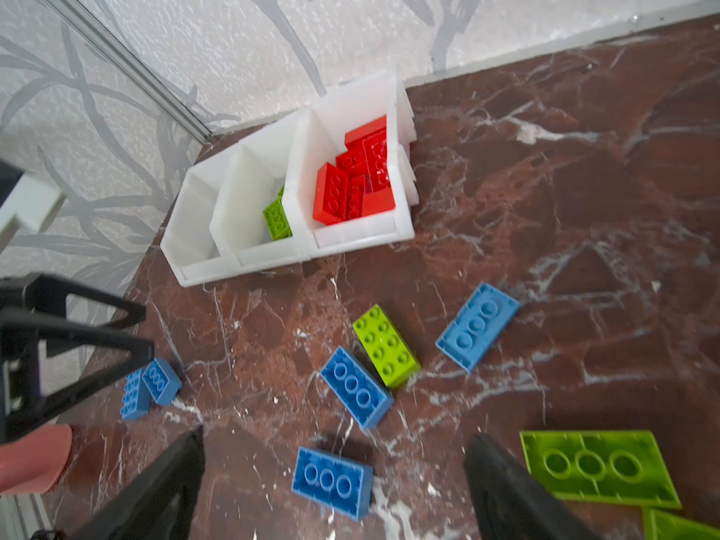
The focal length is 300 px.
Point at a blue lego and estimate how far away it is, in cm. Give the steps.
Location: (465, 340)
Endpoints: (451, 359), (502, 292)
Span in pixels = sqrt((502 - 451)^2 + (359 - 292)^2) = 84 px
Actual span: about 6.5 cm
Depth = focal length * actual span / span in pixels = 300 * 6.5 / 84 = 23.2 cm
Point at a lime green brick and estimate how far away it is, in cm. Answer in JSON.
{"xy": [276, 220], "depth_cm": 43.7}
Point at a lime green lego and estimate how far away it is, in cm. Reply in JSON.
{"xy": [588, 465], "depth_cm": 17.7}
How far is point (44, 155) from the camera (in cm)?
57.1
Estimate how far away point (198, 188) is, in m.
0.511
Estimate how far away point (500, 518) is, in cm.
7.8
